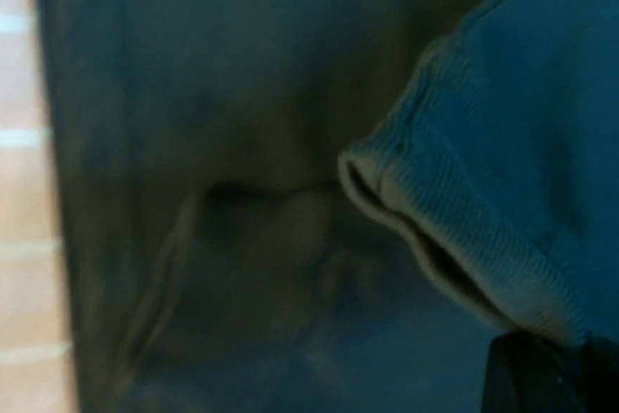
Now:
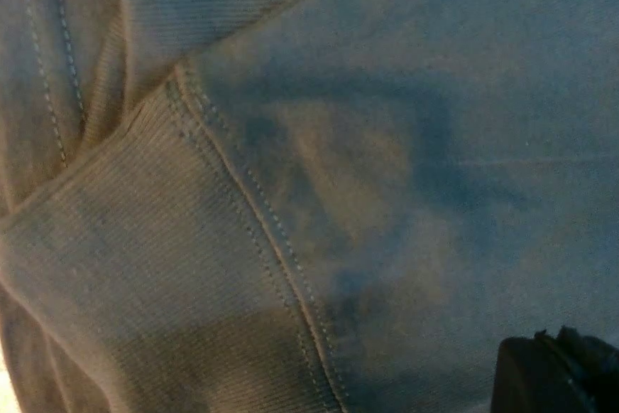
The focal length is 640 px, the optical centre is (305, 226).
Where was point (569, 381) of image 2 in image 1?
on the gripper
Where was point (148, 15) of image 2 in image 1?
[202, 224]
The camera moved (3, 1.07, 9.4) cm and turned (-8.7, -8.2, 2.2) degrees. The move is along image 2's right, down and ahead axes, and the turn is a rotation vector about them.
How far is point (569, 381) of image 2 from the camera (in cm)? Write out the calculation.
Same point in image 1: it moves with the camera, so can't triangulate
Depth by eye ≈ 10.0 cm
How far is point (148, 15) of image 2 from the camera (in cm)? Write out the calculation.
Same point in image 1: (202, 224)
Lens distortion: small
Without the rotation = (202, 224) rotated by (8.7, 8.2, -2.2) degrees = (292, 129)
Shift in x = 292 - 148 = 144 px
Pixels from centre = 292 - 305 = -13 px
Depth = (focal length × move right - pixels from centre × move ahead) / shift = (640 × 3 - (-13) × 9.4) / 144 = (1920 - (-122.2)) / 144 = 2042.2 / 144 = 14.2 cm
